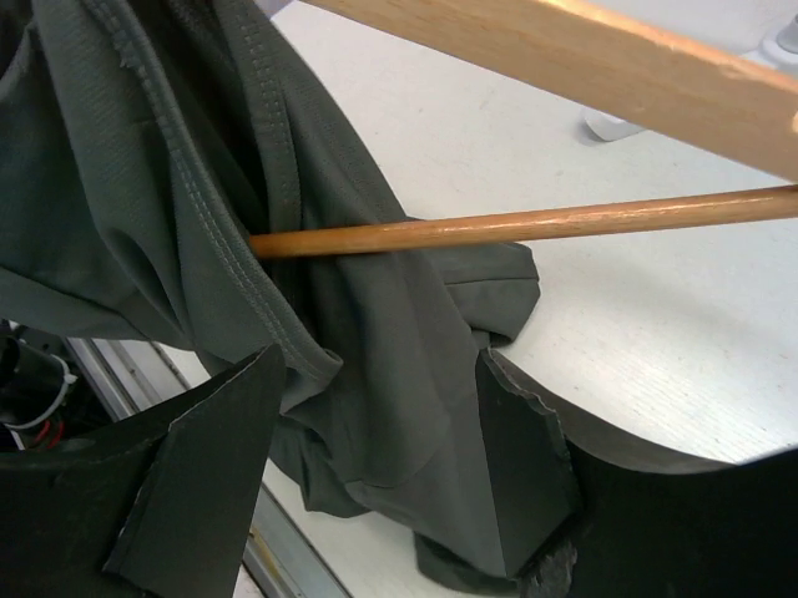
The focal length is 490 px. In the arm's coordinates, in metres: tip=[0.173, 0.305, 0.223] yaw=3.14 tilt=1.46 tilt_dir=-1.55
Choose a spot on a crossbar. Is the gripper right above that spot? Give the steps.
Crossbar: pixel (524, 228)
Going straight down, the gripper lands at: (449, 472)
Offset right in the picture ~ 0.049 m
Offset up in the picture ~ 0.041 m
Picture right, in the arm's axes = (cos(yaw), sin(yaw)) = (cos(3.14), sin(3.14)) = (-1.000, 0.002)
Picture up, in the arm's axes = (-sin(yaw), cos(yaw)) = (-0.002, -1.000)
Move = offset right * picture right + offset up * picture up = 0.049 * (-1.000, 0.002) + 0.041 * (-0.002, -1.000) = (-0.049, -0.041) m
Goal = tip + move = (0.173, 0.305) + (-0.049, -0.041) = (0.124, 0.264) m
Length of the move = sqrt((-0.049)**2 + (-0.041)**2) = 0.064 m
Lined up (within 0.02 m)? 0.064 >= 0.02, so no
